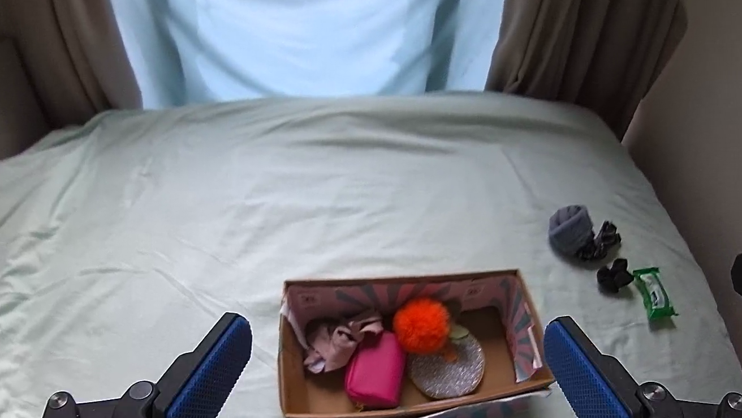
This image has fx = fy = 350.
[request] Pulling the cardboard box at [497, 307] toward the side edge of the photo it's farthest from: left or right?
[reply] left
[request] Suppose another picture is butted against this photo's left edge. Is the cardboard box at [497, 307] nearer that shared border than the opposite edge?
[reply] no
